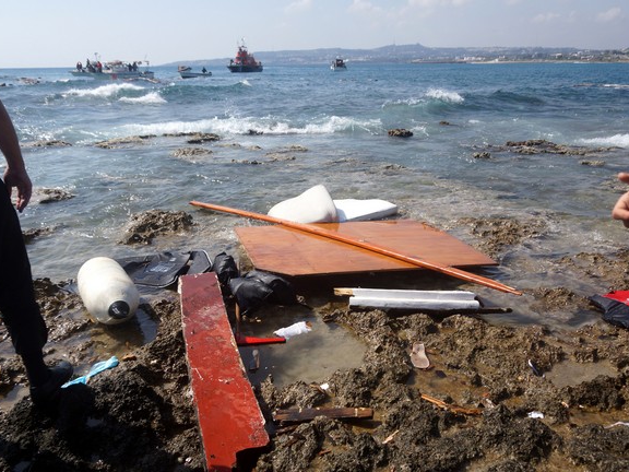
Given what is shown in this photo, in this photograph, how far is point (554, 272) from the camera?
18.0 feet

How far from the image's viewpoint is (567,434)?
291cm

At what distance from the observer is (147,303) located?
4.87m

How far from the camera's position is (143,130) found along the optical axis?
18.6 metres

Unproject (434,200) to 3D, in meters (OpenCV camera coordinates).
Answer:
(2.26, -0.67, 8.82)

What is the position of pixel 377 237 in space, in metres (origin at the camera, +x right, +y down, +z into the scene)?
(0.82, 0.02, 6.08)

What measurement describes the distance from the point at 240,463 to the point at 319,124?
1836 cm

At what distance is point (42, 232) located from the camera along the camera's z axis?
706cm

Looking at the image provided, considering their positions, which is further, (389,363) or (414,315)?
(414,315)

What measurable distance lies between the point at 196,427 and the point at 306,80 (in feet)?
195

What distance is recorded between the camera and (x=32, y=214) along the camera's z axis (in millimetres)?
7952

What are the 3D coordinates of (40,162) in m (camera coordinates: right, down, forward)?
(-7.32, -1.97, 12.28)

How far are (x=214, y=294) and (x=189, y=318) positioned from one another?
0.42 meters

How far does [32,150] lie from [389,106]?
1704cm

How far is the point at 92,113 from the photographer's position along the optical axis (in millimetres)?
24131

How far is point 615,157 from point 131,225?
41.4 ft

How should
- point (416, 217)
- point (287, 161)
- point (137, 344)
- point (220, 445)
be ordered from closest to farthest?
point (220, 445) → point (137, 344) → point (416, 217) → point (287, 161)

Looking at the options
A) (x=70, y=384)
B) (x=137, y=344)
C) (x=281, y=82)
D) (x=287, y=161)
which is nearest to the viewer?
(x=70, y=384)

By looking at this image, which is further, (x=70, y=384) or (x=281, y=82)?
(x=281, y=82)

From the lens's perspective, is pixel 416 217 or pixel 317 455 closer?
pixel 317 455

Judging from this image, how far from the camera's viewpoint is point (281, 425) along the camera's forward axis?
9.84 ft

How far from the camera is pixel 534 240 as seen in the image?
258 inches

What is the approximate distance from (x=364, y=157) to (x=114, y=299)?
9.68m
